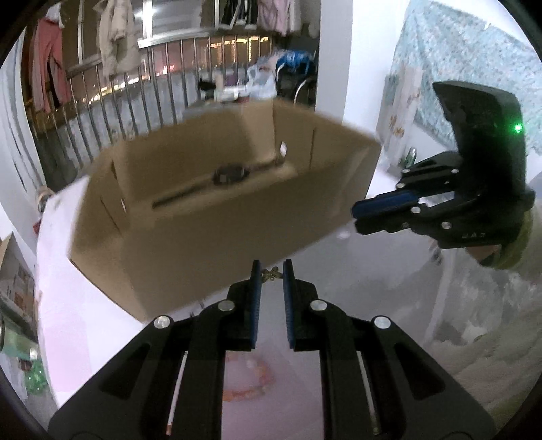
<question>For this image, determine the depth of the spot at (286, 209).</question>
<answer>It's about 16.4 centimetres away.</answer>
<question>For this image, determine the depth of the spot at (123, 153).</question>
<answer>It's about 23.4 centimetres away.</answer>
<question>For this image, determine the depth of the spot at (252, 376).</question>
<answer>It's about 13.3 centimetres away.</answer>
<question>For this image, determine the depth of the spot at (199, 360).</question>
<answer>It's about 4.9 centimetres away.</answer>
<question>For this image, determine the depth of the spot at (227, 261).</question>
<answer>It's about 16.5 centimetres away.</answer>
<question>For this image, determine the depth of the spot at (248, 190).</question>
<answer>It's about 13.0 centimetres away.</answer>
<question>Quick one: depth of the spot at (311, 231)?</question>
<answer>Roughly 21.4 centimetres.</answer>
